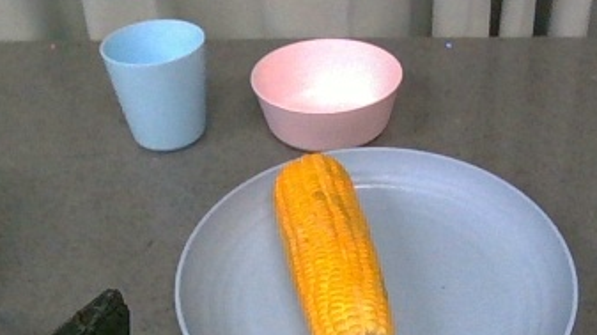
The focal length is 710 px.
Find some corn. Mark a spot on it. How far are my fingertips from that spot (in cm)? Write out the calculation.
Where the fingertips would meet: at (415, 307), depth ≈ 10.0 cm
Corn: at (332, 254), depth ≈ 37.3 cm
Forward = object depth − fingertip depth = 37.3 − 10.0 = 27.3 cm
Right of the fingertips ≈ -2.3 cm
Down from the fingertips ≈ 3.3 cm
Total distance = √(forward² + right² + down²) = √(27.3² + (-2.3)² + 3.3²) = 27.6 cm
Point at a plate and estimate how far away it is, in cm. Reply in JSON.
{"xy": [473, 291], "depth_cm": 40.9}
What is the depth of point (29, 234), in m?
0.46
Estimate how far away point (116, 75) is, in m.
0.50
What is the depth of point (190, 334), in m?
0.35
